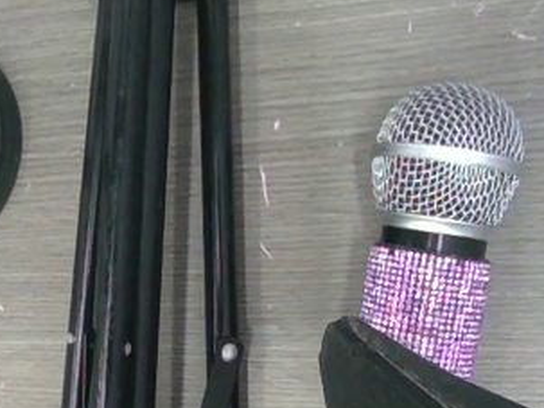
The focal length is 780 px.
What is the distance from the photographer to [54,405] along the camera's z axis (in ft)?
1.06

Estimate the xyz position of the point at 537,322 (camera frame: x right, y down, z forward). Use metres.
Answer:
(0.094, 0.043, 0.299)

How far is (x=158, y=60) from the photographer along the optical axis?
295 millimetres

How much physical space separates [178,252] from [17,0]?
138 millimetres

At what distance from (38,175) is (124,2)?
96 millimetres

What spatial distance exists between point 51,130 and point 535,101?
0.19 metres

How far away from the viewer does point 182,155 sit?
325 mm

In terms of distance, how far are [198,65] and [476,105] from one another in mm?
109

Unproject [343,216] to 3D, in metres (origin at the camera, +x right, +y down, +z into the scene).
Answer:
(0.026, 0.005, 0.313)

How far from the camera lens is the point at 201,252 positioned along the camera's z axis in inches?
12.61

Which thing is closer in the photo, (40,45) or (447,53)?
(447,53)

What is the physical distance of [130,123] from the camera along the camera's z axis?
0.906 ft

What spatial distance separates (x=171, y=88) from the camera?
11.90 inches

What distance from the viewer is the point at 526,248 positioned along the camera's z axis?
0.30 metres

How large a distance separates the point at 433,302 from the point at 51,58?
0.19 m

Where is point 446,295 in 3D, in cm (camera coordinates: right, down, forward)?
(5.5, 3.0, 26.4)

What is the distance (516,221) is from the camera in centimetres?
30.3

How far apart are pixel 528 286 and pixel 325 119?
9.7 cm

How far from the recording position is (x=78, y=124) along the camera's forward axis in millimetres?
332
